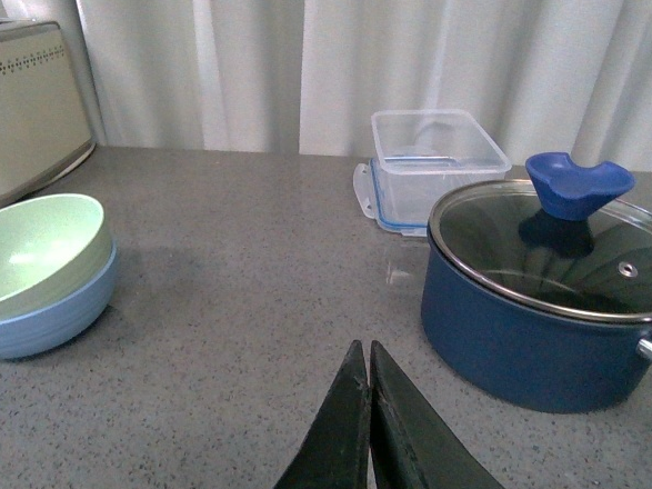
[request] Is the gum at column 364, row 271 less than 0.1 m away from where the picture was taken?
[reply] can't see any gum
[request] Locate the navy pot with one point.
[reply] column 529, row 353
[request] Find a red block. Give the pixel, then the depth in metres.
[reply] red block not found
